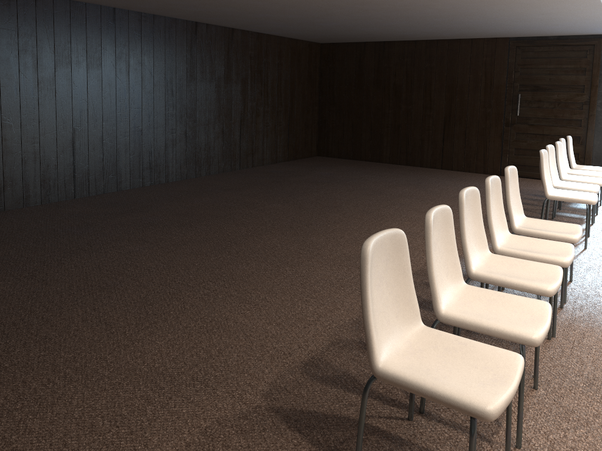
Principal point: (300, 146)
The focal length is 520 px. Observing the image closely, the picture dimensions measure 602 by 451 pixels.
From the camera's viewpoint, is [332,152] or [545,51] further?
[332,152]

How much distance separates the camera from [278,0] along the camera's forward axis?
19.3 ft

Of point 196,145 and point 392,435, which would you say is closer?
point 392,435

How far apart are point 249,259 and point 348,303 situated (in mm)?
1139

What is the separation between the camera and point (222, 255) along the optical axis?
4462mm

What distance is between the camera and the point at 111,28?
678 cm

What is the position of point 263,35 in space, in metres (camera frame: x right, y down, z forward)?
(-0.68, -2.03, 9.45)

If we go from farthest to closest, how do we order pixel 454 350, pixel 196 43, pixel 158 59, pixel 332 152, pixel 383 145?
pixel 332 152, pixel 383 145, pixel 196 43, pixel 158 59, pixel 454 350

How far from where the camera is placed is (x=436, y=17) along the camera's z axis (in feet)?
22.6

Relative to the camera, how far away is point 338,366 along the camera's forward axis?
2.72m

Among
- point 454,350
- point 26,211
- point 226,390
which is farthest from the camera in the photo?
point 26,211

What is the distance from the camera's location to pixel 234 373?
104 inches

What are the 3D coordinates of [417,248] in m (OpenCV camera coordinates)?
(1.09, 0.96, 4.81)

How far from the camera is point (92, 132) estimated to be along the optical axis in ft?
21.8

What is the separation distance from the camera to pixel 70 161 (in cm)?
644

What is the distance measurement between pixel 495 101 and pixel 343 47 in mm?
3292

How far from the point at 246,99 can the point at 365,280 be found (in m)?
7.55

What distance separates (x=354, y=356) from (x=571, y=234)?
1939mm

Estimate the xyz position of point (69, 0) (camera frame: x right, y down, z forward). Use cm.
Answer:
(-281, -176, 625)

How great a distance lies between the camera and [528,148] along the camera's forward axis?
900 centimetres

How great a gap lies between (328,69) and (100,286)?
8.07 m

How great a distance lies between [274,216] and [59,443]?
3.89 m

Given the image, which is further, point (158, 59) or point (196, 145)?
point (196, 145)
